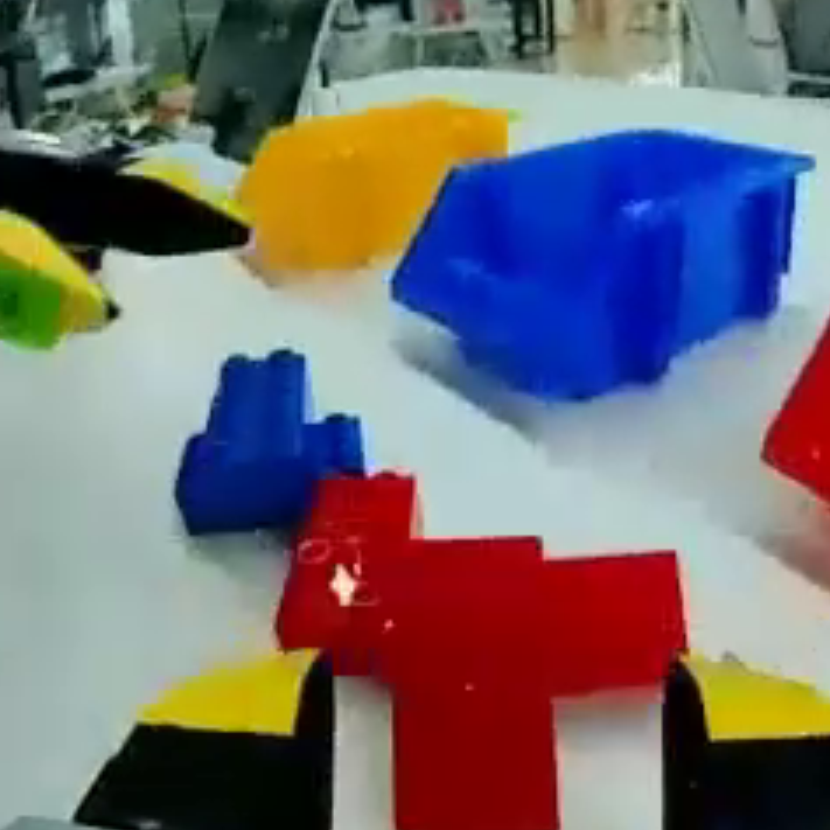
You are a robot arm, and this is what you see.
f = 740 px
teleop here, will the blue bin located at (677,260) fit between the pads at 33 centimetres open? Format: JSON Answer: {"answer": true}
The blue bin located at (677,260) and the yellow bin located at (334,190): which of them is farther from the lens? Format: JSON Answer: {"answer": "yellow bin"}
